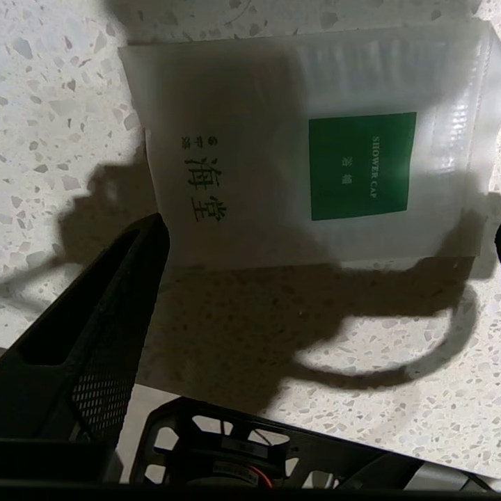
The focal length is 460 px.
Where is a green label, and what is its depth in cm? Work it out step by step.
Position in the image: (360, 145)
Edge pixels: (360, 116), (367, 215)
Apparent size = sqrt((367 - 360)^2 + (215 - 116)^2) = 99 px
Actual size ≈ 2.9 cm
Distance = focal length * actual size / apparent size = 460 * 2.9 / 99 = 13.5 cm
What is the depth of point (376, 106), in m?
0.123
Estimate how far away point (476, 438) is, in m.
0.192
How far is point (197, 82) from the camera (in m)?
0.121
